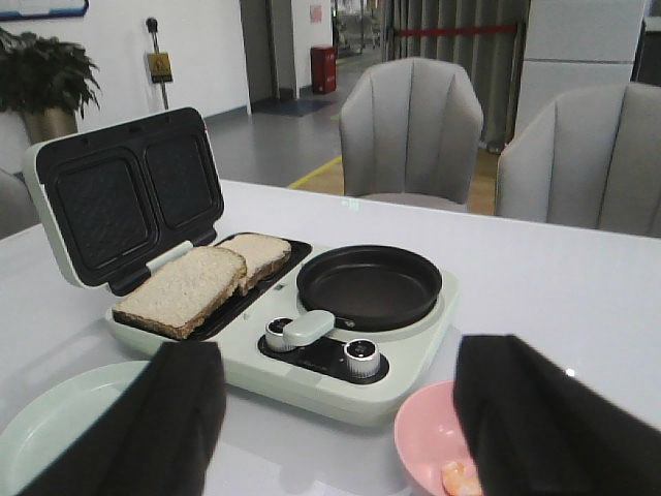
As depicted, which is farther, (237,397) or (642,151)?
(642,151)

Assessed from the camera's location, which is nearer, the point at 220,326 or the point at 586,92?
the point at 220,326

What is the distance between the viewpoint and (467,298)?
0.679 m

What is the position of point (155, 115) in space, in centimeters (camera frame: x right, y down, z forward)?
(-21.3, -15.0, 63.3)

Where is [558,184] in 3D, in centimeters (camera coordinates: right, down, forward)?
(57.5, -12.8, 127.6)

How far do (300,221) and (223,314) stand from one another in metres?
0.400

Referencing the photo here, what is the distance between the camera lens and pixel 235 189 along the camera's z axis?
1109 mm

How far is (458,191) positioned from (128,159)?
1366 millimetres

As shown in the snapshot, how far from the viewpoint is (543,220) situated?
1.298 metres

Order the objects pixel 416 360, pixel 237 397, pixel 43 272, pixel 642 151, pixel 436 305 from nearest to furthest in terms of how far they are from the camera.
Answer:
pixel 416 360
pixel 237 397
pixel 436 305
pixel 43 272
pixel 642 151

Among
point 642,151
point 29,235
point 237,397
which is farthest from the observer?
point 642,151

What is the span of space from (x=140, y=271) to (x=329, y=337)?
26.3 centimetres

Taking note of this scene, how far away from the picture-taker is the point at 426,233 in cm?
86.9

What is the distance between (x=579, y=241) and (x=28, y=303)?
32.67 inches

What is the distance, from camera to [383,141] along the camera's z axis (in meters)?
1.849

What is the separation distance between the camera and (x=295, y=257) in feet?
2.207

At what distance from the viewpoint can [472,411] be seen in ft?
0.323

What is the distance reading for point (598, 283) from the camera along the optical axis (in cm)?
70.1

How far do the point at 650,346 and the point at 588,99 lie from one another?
0.847 m

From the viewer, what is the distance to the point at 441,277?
0.569m

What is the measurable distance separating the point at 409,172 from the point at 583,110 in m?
0.722

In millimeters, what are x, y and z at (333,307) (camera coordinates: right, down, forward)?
(6, 79, 561)

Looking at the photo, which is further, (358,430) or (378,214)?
(378,214)
